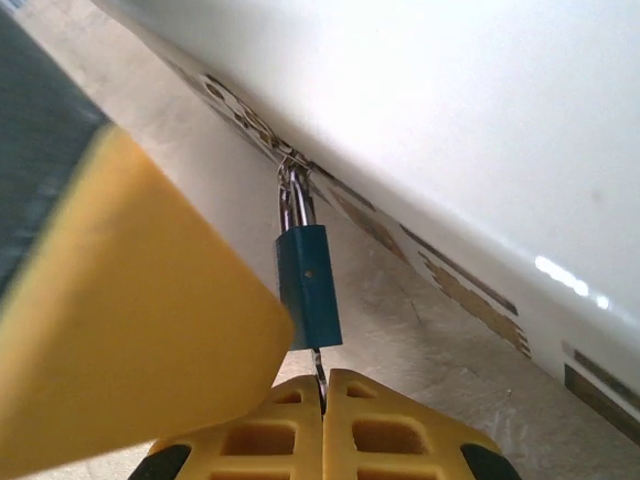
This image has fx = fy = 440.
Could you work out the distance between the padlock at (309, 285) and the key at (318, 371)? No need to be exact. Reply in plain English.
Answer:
The 3D distance between the padlock at (309, 285) and the key at (318, 371) comes to 2cm.
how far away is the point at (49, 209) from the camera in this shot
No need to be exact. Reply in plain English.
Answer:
Measured from the camera, the point at (49, 209) is 4cm away.
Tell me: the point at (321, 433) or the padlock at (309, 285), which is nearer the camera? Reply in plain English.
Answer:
For the point at (321, 433) versus the padlock at (309, 285), closer to the camera is the point at (321, 433).
